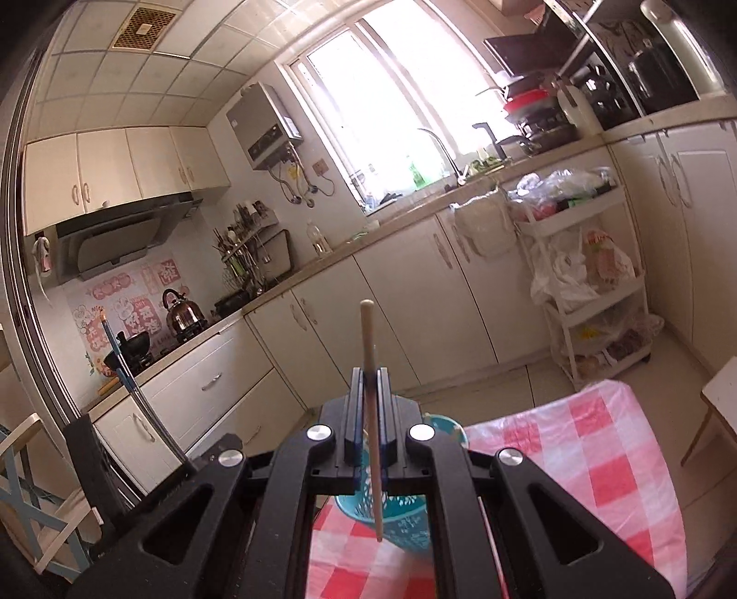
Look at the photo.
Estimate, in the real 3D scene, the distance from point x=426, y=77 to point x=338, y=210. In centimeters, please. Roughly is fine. 102 cm
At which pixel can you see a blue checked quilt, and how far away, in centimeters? not in view
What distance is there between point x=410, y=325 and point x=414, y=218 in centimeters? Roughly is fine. 44 cm
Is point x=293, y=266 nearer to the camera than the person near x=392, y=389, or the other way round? no person in this image
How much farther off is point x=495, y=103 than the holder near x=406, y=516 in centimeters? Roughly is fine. 99 cm
